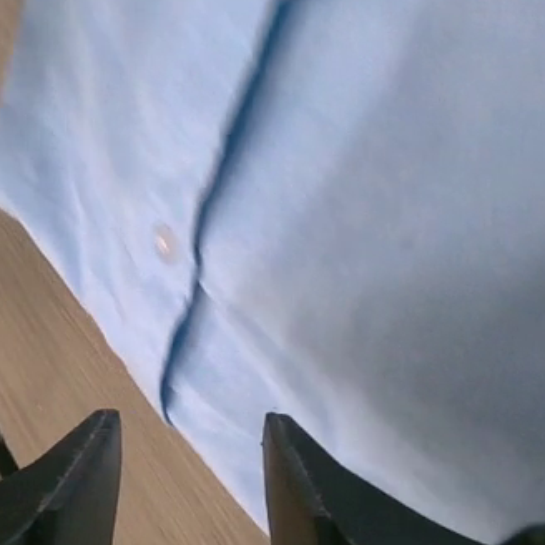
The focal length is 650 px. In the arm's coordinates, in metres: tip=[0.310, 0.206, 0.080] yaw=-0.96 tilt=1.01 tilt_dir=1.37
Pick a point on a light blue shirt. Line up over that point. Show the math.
Light blue shirt: at (396, 198)
Spot straight below the gripper: (326, 385)
Offset right in the picture ~ 0.020 m
Offset up in the picture ~ 0.051 m
Picture right, in the arm's axes = (cos(yaw), sin(yaw)) = (cos(-0.96), sin(-0.96)) = (0.574, -0.819)
Picture up, in the arm's axes = (-sin(yaw), cos(yaw)) = (0.819, 0.574)
Move = offset right * picture right + offset up * picture up = 0.020 * (0.574, -0.819) + 0.051 * (0.819, 0.574) = (0.053, 0.013) m
Goal = tip + move = (0.310, 0.206) + (0.053, 0.013) = (0.363, 0.219) m
Length of the move = sqrt(0.053**2 + 0.013**2) = 0.055 m
Lined up before moving (within 0.02 m)? 0.055 >= 0.02, so no
